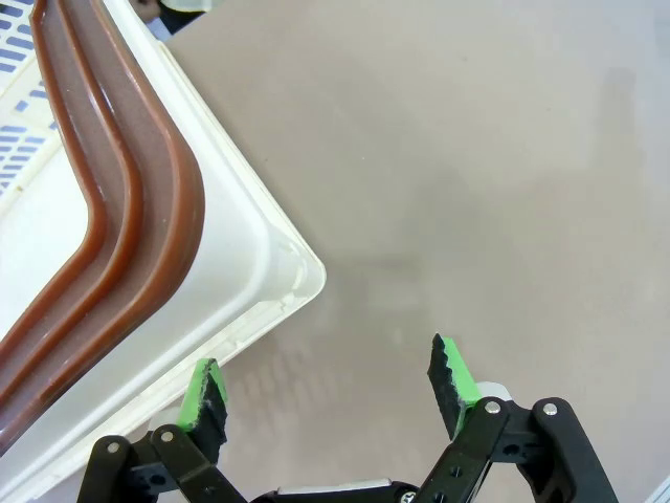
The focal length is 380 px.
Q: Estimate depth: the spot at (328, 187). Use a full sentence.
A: The camera depth at the spot at (328, 187) is 25.8 cm.
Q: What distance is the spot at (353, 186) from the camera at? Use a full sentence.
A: The depth of the spot at (353, 186) is 25.6 cm.
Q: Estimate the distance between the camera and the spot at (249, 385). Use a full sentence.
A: The range from the camera to the spot at (249, 385) is 24.9 cm.
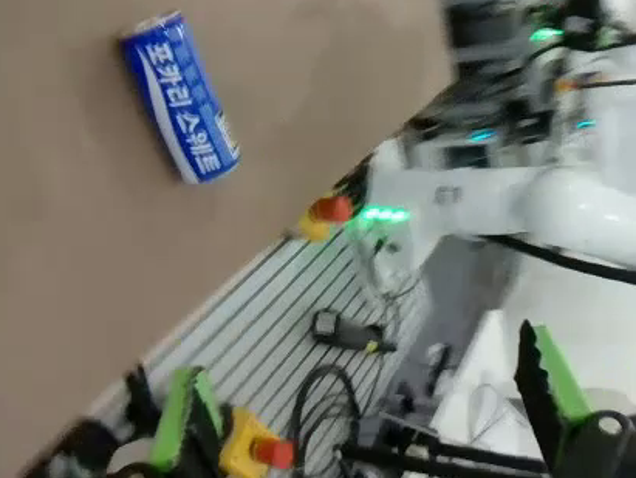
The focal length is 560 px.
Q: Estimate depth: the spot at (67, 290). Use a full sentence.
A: The camera depth at the spot at (67, 290) is 37.6 cm.
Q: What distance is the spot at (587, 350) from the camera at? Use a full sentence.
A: The depth of the spot at (587, 350) is 342.5 cm.
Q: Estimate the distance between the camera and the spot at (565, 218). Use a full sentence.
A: The range from the camera to the spot at (565, 218) is 73.8 cm.
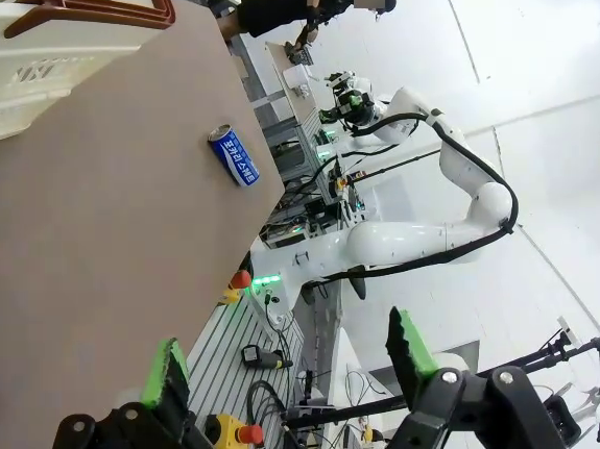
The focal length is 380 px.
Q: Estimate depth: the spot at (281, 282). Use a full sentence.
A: The camera depth at the spot at (281, 282) is 101.5 cm.
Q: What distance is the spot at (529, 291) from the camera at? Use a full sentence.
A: The depth of the spot at (529, 291) is 340.3 cm.
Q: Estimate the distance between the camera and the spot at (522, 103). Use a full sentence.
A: The range from the camera to the spot at (522, 103) is 386.8 cm.
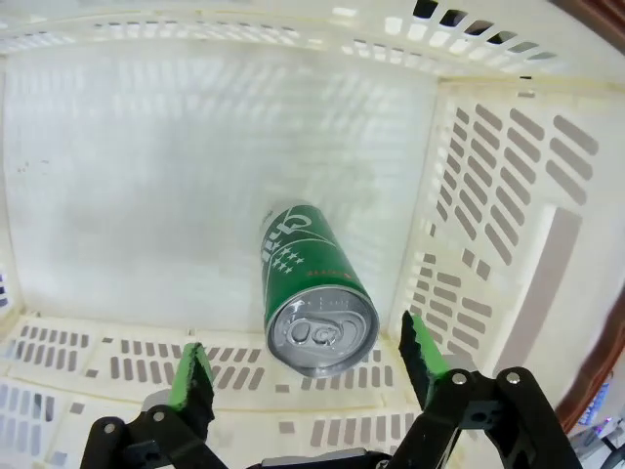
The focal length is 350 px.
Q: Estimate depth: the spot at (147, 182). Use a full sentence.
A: The camera depth at the spot at (147, 182) is 24.4 cm.
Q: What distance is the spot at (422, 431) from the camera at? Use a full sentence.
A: The depth of the spot at (422, 431) is 7.7 cm.
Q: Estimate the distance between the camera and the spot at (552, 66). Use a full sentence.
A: The range from the camera to the spot at (552, 66) is 11.4 cm.
